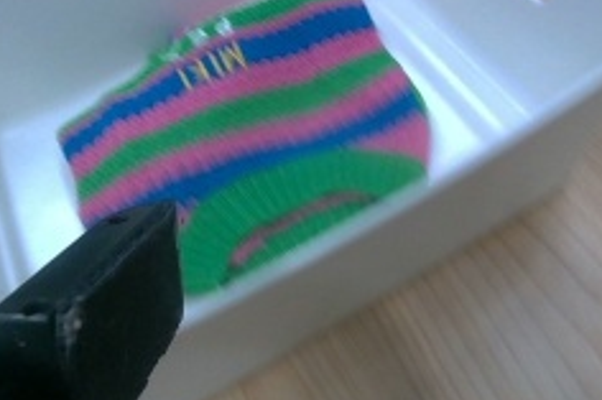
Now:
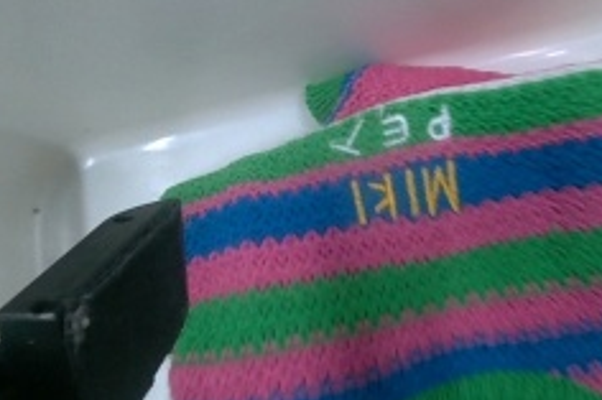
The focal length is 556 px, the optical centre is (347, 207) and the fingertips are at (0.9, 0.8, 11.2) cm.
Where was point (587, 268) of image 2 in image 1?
[342, 89]
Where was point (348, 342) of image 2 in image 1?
[197, 150]
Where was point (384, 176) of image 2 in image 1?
[197, 62]
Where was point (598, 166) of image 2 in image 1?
[325, 29]
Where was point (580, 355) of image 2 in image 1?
[352, 135]
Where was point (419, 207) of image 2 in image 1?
[223, 71]
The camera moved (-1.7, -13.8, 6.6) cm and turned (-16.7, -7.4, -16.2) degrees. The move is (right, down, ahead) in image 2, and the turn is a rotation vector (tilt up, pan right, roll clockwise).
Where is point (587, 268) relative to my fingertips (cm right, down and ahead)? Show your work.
In image 1: (342, 89)
Lens distortion: small
Corrected for the turn = (342, 89) rotated by (16.7, 7.4, 16.2) degrees = (480, -83)
Disparity in y = -83 - 268 = -351 px
Pixels from centre = -83 - 207 = -290 px
Depth = (focal length * move down - pixels from centre * move ahead) / disparity = (556 * (-13.8) - (-290) * 6.6) / (-351) = (-7672.8 - (-1914)) / (-351) = -5758.8 / (-351) = 16.4 cm
Right of the camera = (x - centre x) * depth / focal length = (587 - 347) * 16.4 / 556 = 7.1 cm
Down from the camera = (y - centre y) * depth / focal length = (268 - 207) * 16.4 / 556 = 1.8 cm
From the fingertips = (right, down, depth) - fingertips = (7.1, 1.8, 16.4) - (0.9, 0.8, 11.2) = (6.2, 1.0, 5.2) cm
Is that point where the fingertips would close? no
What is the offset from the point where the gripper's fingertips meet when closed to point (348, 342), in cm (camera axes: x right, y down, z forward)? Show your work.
In image 1: (197, 150)
Lens distortion: small
Corrected for the turn = (197, 150) rotated by (16.7, 7.4, 16.2) degrees = (309, -51)
Disparity in y = -51 - 342 = -393 px
Pixels from centre = -51 - 207 = -258 px
Depth = (focal length * move down - pixels from centre * move ahead) / disparity = (556 * (-13.8) - (-258) * 6.6) / (-393) = (-7672.8 - (-1702.8)) / (-393) = -5970 / (-393) = 15.2 cm
Right of the camera = (x - centre x) * depth / focal length = (348 - 347) * 15.2 / 556 = 0.0 cm
Down from the camera = (y - centre y) * depth / focal length = (342 - 207) * 15.2 / 556 = 3.7 cm
From the fingertips = (right, down, depth) - fingertips = (0.0, 3.7, 15.2) - (0.9, 0.8, 11.2) = (-0.9, 2.9, 4.0) cm
Is that point where the fingertips would close? no
